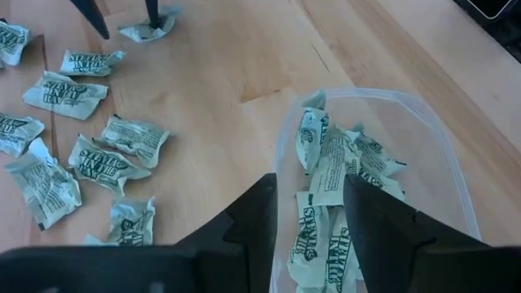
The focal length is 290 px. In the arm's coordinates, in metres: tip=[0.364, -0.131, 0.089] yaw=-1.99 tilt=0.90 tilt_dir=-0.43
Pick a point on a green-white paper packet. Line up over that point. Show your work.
Green-white paper packet: at (48, 185)
Going straight down, the gripper lands at: (303, 228)
Offset right in the image ≈ -0.165 m
Offset up in the image ≈ 0.028 m
Image right, in the arm's axes = (cos(yaw), sin(yaw)) = (cos(-1.99), sin(-1.99)) = (-0.407, -0.913)
Image up, in the arm's axes = (-sin(yaw), cos(yaw)) = (0.913, -0.407)
Move = offset right × image right + offset up × image up = -0.165 × (-0.407, -0.913) + 0.028 × (0.913, -0.407) = (0.093, 0.139) m
Target = tip + move = (0.364, -0.131) + (0.093, 0.139) = (0.457, 0.008) m
Length of the move = √(0.093² + 0.139²) = 0.167 m
Lined up already (within 0.02 m)? 0.167 ≥ 0.02, so no
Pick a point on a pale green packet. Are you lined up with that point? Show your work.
Pale green packet: at (85, 64)
Going straight down, the gripper lands at: (303, 228)
Offset right in the image ≈ -0.169 m
Offset up in the image ≈ 0.126 m
Image right, in the arm's axes = (cos(yaw), sin(yaw)) = (cos(-1.99), sin(-1.99)) = (-0.407, -0.913)
Image up, in the arm's axes = (-sin(yaw), cos(yaw)) = (0.913, -0.407)
Move = offset right × image right + offset up × image up = -0.169 × (-0.407, -0.913) + 0.126 × (0.913, -0.407) = (0.184, 0.103) m
Target = tip + move = (0.364, -0.131) + (0.184, 0.103) = (0.548, -0.028) m
Length of the move = √(0.184² + 0.103²) = 0.211 m
Lined up (within 0.02 m)? 0.211 ≥ 0.02, so no
